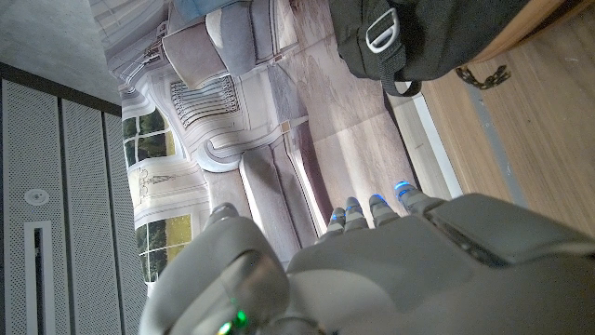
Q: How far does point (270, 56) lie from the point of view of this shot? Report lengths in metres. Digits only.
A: 0.548
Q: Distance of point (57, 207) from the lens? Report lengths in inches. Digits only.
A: 38.8
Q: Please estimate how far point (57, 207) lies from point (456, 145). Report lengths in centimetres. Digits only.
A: 155.9
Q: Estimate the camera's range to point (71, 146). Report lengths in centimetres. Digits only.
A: 109.9
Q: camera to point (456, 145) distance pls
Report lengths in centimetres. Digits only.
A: 31.5
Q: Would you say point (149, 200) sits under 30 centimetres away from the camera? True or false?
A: False.
